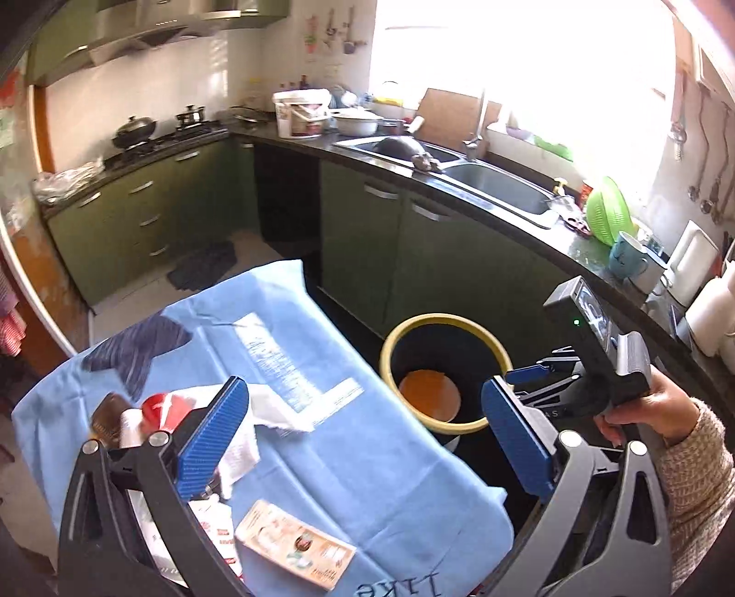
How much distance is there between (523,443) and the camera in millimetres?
72

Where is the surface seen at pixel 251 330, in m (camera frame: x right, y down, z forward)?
(-0.167, 0.044, 0.396)

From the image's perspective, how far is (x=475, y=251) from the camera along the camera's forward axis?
2.239 feet

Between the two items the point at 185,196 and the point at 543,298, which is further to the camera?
the point at 185,196

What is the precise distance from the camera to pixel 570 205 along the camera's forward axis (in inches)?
26.64

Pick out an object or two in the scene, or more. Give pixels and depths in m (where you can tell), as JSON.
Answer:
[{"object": "blue cloth", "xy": [349, 459], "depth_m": 0.280}, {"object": "red-and-white wrapper", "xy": [160, 408], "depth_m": 0.224}, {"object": "steel sink", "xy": [500, 188], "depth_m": 0.907}, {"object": "printed carton", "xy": [296, 544]}]

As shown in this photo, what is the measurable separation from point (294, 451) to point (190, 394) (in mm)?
144

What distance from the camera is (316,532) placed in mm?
206

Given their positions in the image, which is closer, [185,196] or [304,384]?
[304,384]

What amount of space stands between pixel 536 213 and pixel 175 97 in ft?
7.37

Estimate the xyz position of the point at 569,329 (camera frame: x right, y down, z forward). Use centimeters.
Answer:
(14.7, 2.0, 16.3)

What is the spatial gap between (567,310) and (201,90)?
7.658ft

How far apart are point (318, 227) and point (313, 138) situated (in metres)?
0.39

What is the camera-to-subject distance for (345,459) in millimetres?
280

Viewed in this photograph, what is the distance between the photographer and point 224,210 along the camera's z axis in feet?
5.32

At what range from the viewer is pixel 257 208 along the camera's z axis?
154.5cm

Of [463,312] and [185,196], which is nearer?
[463,312]

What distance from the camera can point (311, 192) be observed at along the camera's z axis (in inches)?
42.52
